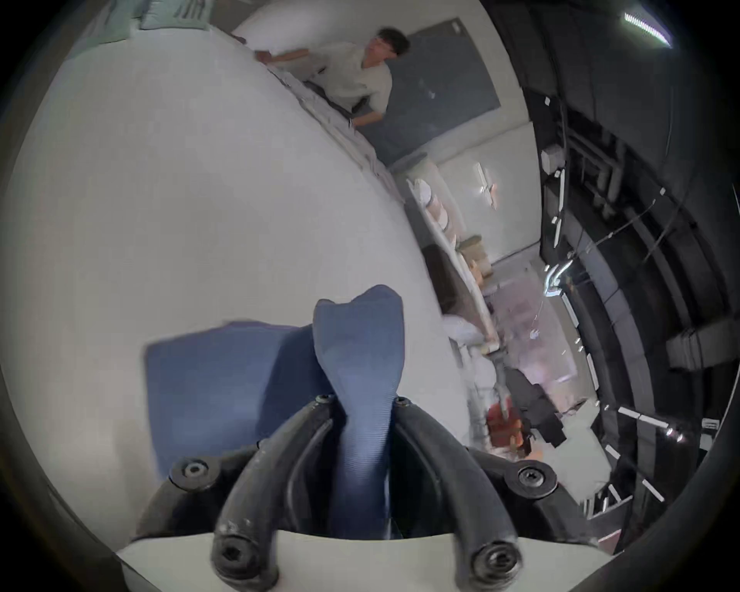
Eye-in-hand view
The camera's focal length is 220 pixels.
The range from the camera to the point at <298, 191> is 0.36 metres.
The distance separating the point at <531, 323> and the point at <463, 178> is roughly 4.52 metres.
The distance of the point at <501, 250> from the point at <501, 275> is about 1.11 metres.
The point at <449, 209> is at a depth of 3.37 metres.
The point at <463, 178> appears at a camera distance of 3.04 metres.
The real-world distance between the point at <449, 209> and the point at <491, 170> is approximately 1.02 metres.
The camera sees the point at <491, 170> at a depth of 2.91 metres.
